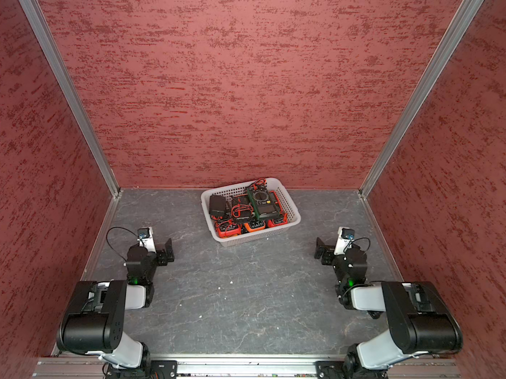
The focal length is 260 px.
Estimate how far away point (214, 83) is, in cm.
87.9
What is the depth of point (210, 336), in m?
0.826
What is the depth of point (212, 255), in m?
1.018
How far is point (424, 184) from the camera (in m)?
0.898
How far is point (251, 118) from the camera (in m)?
0.981
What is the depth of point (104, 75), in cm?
87.1
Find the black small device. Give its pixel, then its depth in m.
(216, 205), 1.061 m
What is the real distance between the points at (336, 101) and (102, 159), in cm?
95.4
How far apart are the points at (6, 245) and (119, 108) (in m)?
0.575
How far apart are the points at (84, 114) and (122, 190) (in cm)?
38.2
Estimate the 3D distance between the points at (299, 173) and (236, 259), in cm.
51.0
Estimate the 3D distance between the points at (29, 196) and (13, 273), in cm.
21.0
